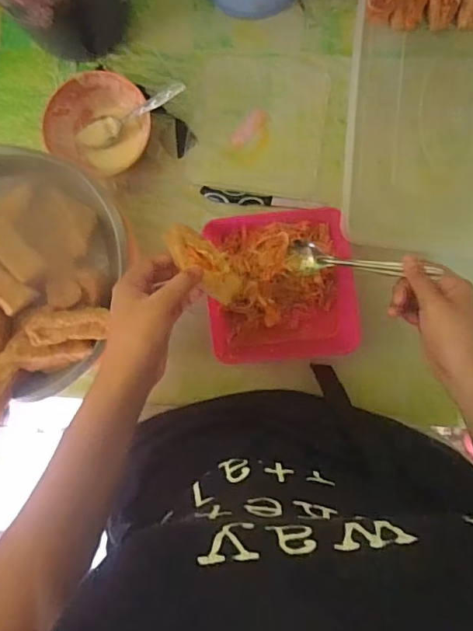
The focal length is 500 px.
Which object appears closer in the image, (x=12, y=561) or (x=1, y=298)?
(x=12, y=561)

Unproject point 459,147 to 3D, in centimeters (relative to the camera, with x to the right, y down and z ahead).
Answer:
(27.1, -20.7, 59.0)

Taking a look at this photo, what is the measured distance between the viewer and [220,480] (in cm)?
36.1

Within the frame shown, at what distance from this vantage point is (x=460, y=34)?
22.91 inches

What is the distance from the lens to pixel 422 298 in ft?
1.511

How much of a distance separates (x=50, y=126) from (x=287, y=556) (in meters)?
0.521

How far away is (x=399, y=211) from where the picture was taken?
2.016ft

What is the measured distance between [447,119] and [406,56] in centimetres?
9.5

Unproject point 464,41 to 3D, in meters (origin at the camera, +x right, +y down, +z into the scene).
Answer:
(0.283, -0.342, 0.583)

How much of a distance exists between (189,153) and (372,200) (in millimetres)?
237

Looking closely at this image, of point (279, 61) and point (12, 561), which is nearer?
point (12, 561)

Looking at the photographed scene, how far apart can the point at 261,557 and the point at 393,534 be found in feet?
0.207

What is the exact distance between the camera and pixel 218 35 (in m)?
0.594

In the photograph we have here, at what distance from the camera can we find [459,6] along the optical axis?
56.1cm

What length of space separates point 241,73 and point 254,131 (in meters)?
0.078

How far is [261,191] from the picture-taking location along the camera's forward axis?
1.975 feet

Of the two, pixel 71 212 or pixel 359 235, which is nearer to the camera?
pixel 71 212

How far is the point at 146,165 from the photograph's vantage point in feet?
1.978

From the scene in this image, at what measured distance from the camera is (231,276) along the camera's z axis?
1.447ft

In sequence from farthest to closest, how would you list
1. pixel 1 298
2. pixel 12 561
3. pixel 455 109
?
pixel 455 109
pixel 1 298
pixel 12 561

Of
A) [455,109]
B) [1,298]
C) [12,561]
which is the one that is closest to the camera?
[12,561]

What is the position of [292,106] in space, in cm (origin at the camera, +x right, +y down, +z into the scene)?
(7.1, -26.6, 59.8)

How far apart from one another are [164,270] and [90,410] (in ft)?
0.444
